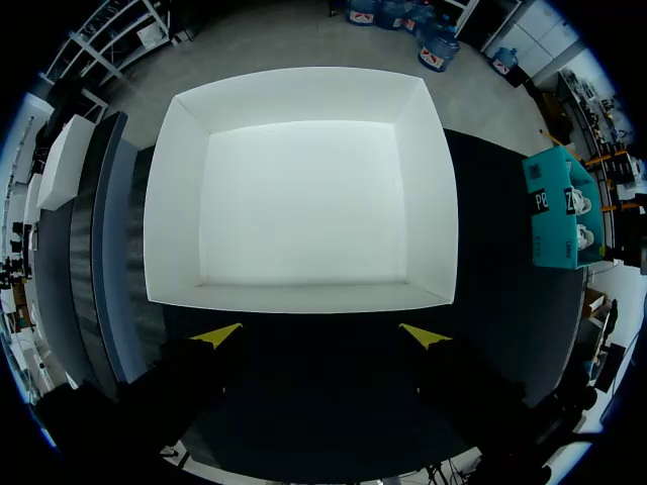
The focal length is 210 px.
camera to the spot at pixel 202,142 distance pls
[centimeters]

32.6cm

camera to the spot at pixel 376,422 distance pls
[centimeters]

34.7cm

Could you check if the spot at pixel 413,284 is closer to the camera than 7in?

No

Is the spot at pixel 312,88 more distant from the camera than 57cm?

No

